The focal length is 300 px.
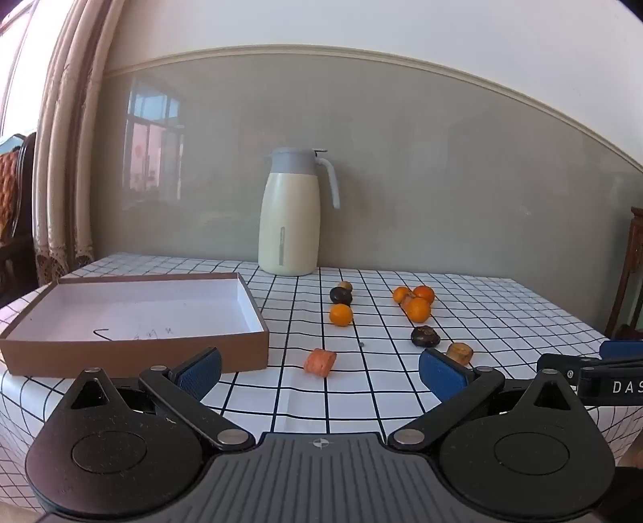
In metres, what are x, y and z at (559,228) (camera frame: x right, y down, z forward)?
(0.776, -0.162, 0.750)

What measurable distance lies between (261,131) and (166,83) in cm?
32.7

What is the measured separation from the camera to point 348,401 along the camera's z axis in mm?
277

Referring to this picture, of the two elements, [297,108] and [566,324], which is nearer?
[566,324]

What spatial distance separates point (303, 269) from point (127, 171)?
57.0 cm

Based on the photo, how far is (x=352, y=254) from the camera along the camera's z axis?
0.755 meters

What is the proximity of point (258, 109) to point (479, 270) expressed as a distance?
73.4 centimetres

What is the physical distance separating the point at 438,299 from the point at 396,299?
4.47 inches

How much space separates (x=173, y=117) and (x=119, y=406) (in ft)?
2.658

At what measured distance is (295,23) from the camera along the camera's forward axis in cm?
58.3

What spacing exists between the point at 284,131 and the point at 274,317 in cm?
47.0

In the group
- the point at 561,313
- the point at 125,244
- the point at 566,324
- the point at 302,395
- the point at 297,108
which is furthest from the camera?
the point at 125,244

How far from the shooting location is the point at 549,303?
0.587m

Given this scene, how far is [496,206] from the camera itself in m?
0.730

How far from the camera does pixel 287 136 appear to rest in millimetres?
670

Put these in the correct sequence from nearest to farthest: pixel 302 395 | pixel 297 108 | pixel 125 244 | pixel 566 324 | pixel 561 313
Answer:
pixel 302 395 → pixel 566 324 → pixel 561 313 → pixel 297 108 → pixel 125 244

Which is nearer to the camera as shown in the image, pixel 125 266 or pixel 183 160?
pixel 125 266

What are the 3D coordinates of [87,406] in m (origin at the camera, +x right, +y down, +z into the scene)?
(-0.072, 0.039, 0.065)

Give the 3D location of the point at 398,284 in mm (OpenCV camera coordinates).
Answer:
(169, 14, 652)

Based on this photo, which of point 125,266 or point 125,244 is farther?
point 125,244

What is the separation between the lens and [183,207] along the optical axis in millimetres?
708

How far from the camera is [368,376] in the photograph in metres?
0.322

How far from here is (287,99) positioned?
0.643 m
